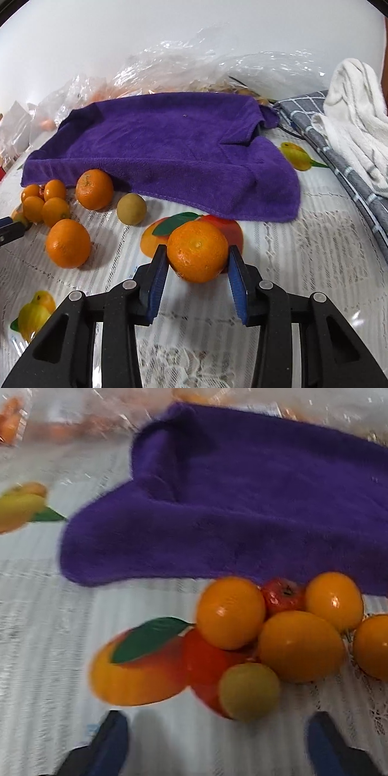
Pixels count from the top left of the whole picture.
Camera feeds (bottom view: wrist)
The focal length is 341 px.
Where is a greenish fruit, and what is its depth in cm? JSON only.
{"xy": [249, 691], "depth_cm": 13.1}
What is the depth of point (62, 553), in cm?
16.6
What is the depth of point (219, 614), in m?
0.144
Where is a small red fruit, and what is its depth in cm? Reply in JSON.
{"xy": [281, 594], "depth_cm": 16.2}
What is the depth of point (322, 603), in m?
0.159
